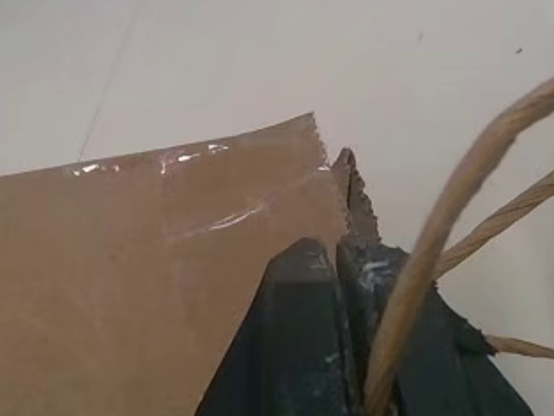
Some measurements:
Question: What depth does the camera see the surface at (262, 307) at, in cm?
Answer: 7.4 cm

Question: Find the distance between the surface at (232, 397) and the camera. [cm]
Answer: 6.5 cm

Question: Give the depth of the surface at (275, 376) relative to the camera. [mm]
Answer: 64 mm

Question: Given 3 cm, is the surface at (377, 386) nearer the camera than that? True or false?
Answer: false

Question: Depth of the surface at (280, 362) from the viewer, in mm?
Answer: 66 mm

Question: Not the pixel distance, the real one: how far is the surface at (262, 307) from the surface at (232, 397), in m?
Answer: 0.012 m

